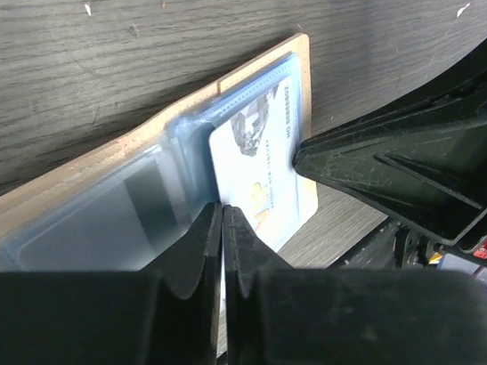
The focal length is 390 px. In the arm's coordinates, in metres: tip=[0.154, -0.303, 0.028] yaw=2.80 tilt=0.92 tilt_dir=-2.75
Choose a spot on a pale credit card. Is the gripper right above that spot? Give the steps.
Pale credit card: at (255, 166)
Going straight down, the gripper lands at: (219, 214)
Gap right in the image ≈ 0.030 m
Gap up in the image ≈ 0.011 m
Image right, in the arm's axes = (cos(yaw), sin(yaw)) = (cos(2.80), sin(2.80)) = (-0.942, 0.335)
Image up, in the arm's axes = (-sin(yaw), cos(yaw)) = (-0.335, -0.942)
Move = gap right × image right + gap up × image up = 0.030 × (-0.942, 0.335) + 0.011 × (-0.335, -0.942) = (-0.032, 0.000) m
Target = tip + move = (0.154, -0.303) + (-0.032, 0.000) = (0.122, -0.303) m
Length of the move = √((-0.032)² + 0.000²) = 0.032 m
Lined up (within 0.02 m)? 0.032 ≥ 0.02, so no
